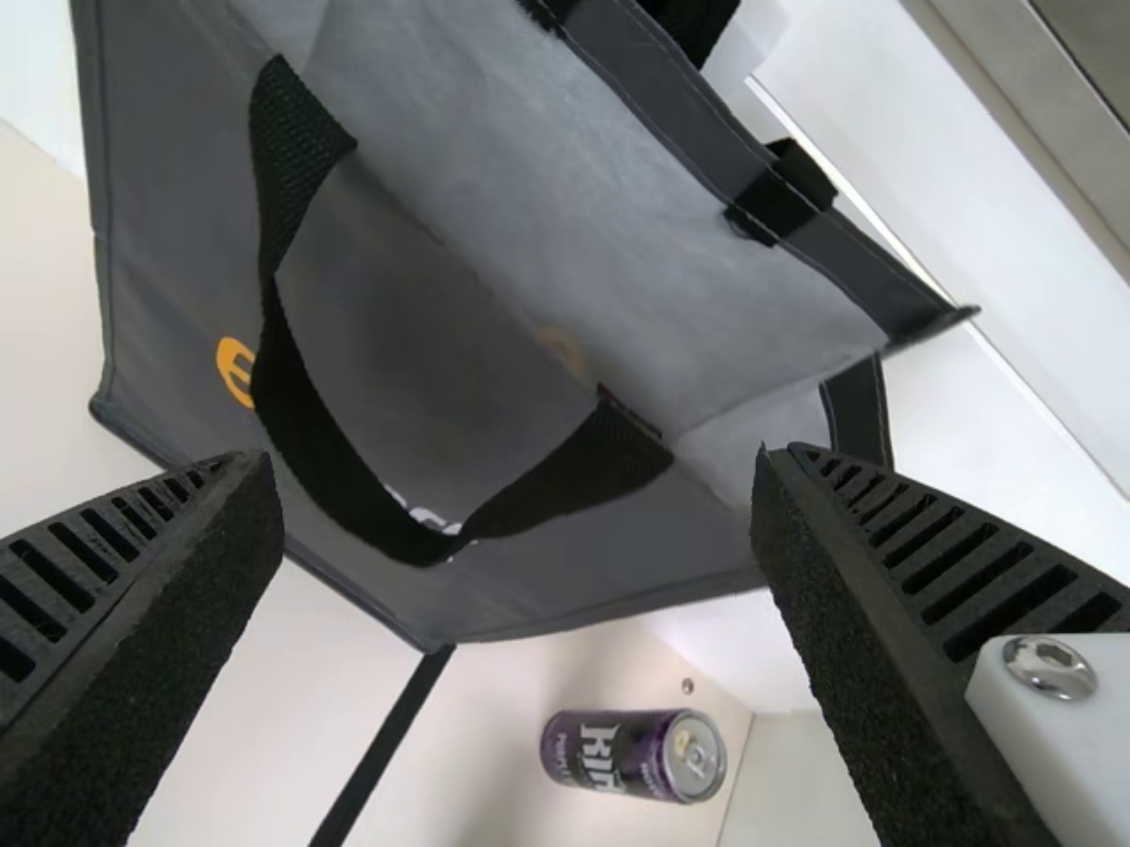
Input: How wide does the can measure?
Output: 52 mm.
Input: Find the distance between the can and the camera.
Output: 433 mm.
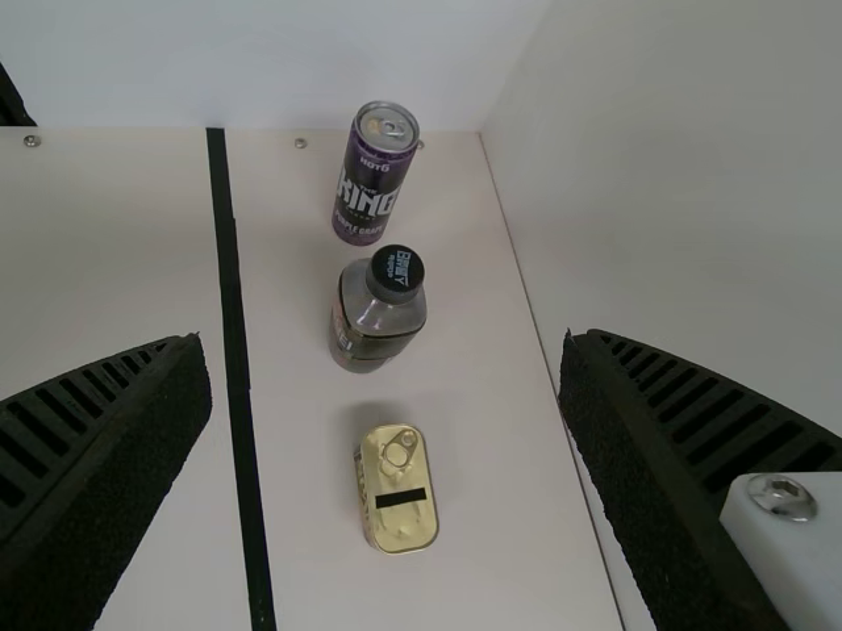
Input: Find the distance between the bottle and the camera.
Output: 380 mm.
